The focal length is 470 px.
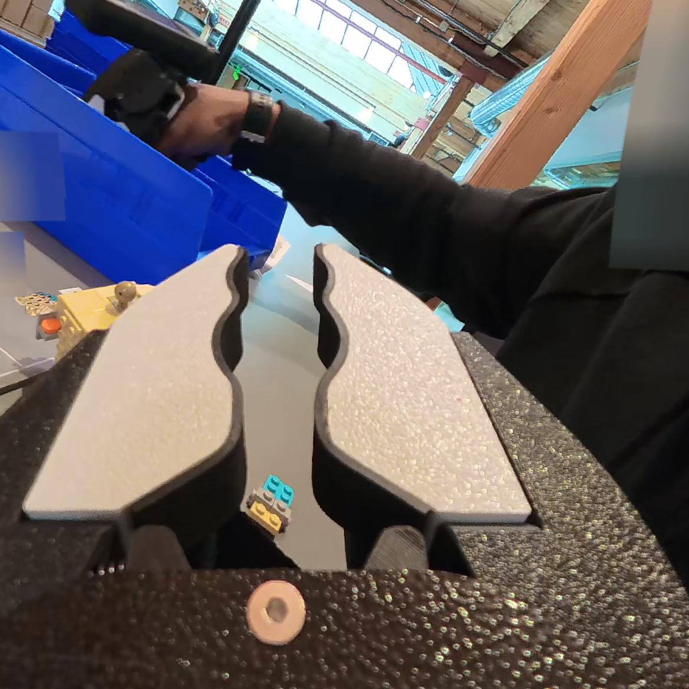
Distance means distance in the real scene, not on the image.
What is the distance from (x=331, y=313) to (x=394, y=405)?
2.6 cm

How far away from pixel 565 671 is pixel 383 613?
17mm

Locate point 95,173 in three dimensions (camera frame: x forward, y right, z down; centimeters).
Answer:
(30.4, -17.7, -12.2)

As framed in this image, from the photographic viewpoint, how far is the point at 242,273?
0.382 ft

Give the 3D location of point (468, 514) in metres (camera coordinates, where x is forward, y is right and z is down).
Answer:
(0.068, 0.016, 0.022)

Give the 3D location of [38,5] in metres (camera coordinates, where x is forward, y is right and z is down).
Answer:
(2.113, -1.609, -1.784)

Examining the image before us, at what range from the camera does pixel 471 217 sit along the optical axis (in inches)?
20.28

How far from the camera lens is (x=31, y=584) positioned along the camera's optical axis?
0.054 meters

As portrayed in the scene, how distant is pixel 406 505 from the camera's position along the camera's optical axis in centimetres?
6.8

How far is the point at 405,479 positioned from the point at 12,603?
5.0cm

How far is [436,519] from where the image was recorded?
67 millimetres

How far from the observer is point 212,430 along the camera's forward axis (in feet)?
0.241

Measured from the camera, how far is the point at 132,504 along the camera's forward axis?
0.063 m

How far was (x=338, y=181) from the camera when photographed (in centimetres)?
48.4

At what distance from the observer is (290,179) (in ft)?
1.558
